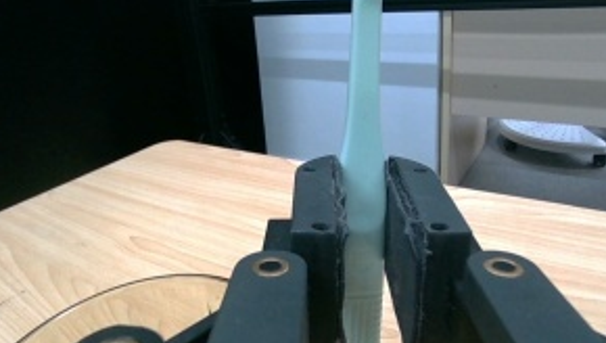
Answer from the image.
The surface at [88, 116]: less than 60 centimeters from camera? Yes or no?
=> no
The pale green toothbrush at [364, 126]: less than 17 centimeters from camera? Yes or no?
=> yes
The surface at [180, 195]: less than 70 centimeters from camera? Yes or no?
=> yes
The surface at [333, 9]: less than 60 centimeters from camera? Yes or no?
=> no
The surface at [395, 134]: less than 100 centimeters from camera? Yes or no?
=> no
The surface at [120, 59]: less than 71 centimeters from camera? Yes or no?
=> no
